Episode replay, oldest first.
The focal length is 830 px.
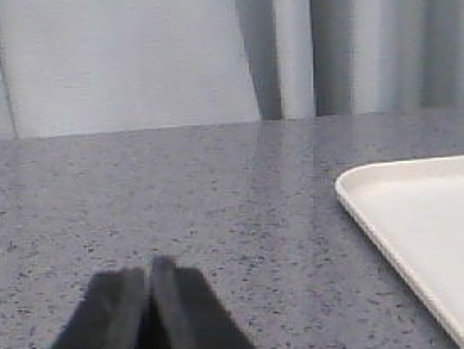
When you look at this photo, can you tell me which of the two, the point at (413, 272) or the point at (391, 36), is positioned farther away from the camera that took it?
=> The point at (391, 36).
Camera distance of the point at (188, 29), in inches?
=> 23.6 inches.
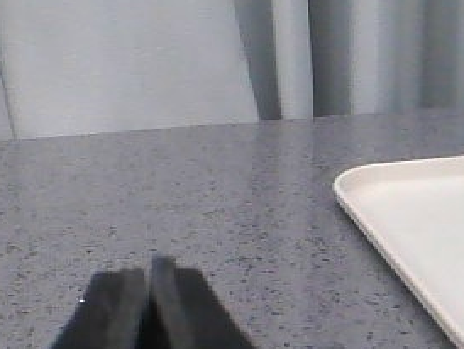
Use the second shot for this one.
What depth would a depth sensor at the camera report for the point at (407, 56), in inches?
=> 25.6 inches.
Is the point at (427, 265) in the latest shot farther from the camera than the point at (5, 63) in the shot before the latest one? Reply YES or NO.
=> NO.
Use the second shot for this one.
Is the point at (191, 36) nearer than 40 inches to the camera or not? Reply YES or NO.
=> YES.
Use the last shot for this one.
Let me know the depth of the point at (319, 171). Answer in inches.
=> 20.4 inches.
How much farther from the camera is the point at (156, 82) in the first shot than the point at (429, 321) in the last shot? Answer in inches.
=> 10.5 inches.
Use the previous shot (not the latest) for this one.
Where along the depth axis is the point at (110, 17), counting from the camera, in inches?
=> 23.2 inches.
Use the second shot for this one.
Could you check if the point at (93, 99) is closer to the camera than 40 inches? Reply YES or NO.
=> YES.
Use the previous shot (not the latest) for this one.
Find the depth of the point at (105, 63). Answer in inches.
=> 23.6 inches.
